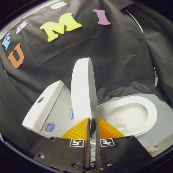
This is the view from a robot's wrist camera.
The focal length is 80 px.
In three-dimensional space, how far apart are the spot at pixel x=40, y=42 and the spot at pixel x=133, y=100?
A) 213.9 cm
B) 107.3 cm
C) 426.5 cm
B) 107.3 cm
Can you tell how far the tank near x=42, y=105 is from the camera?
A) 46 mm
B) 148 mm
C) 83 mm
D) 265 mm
D) 265 mm
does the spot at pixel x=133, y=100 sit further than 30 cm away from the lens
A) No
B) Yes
B) Yes
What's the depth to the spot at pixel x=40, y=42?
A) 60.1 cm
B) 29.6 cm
A) 60.1 cm
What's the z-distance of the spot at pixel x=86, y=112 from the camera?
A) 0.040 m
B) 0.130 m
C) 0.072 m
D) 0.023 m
B) 0.130 m
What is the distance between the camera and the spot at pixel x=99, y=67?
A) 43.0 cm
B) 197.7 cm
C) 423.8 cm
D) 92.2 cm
D) 92.2 cm
